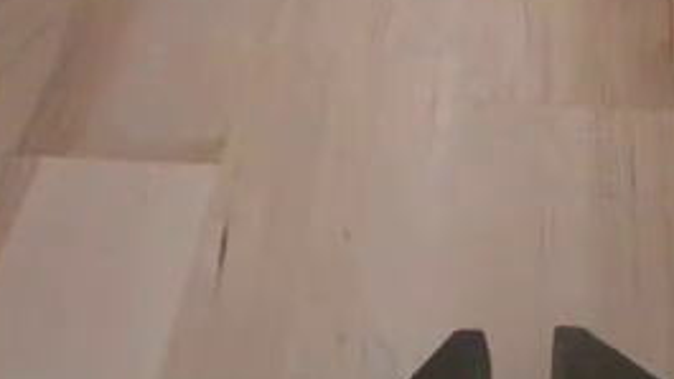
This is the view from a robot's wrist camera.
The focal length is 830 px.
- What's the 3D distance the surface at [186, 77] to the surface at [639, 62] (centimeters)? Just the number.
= 9.8
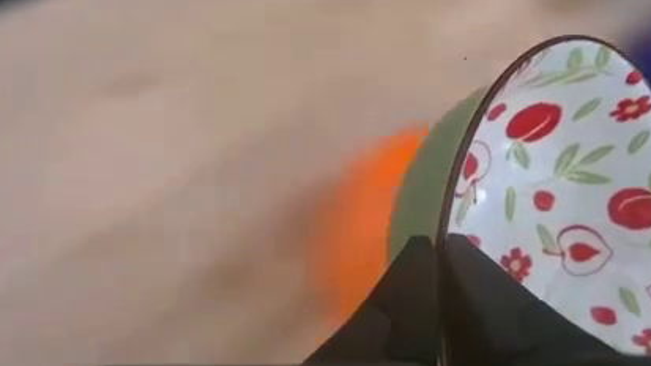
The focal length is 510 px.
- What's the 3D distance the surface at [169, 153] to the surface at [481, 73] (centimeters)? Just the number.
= 20.2
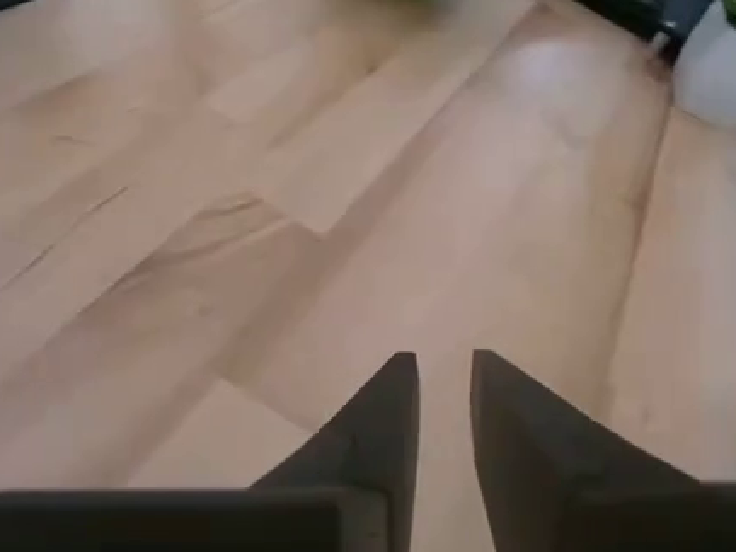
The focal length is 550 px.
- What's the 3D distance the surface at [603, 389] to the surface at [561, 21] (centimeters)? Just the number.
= 35.7
